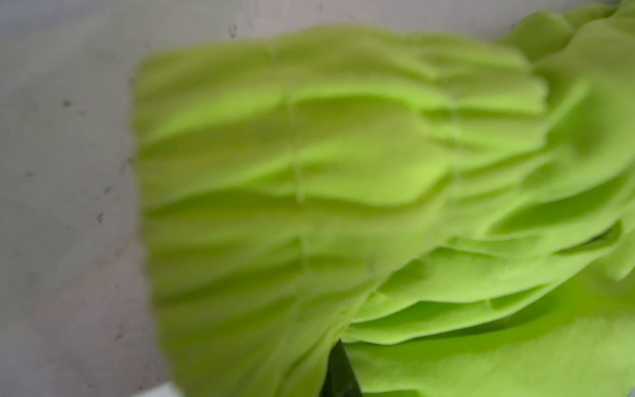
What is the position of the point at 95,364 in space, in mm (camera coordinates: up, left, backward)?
(-42, 60, -75)

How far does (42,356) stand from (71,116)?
57mm

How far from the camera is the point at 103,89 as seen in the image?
0.059 metres

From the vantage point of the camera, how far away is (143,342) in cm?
8.0

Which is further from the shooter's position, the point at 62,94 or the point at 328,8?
the point at 328,8

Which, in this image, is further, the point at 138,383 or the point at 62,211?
the point at 138,383

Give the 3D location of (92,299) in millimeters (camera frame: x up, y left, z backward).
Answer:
(-24, 58, -70)

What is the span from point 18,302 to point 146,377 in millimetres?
39

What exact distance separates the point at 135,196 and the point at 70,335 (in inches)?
1.47

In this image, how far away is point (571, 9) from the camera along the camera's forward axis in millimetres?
131

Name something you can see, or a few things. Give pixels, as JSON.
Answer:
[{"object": "gathered waistband", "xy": [301, 175]}]

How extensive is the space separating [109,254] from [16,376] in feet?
0.112

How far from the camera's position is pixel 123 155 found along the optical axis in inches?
2.54

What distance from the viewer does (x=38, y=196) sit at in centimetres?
5.9

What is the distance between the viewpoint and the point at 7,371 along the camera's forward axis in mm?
66

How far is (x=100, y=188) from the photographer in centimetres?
6.4

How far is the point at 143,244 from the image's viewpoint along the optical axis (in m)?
0.073
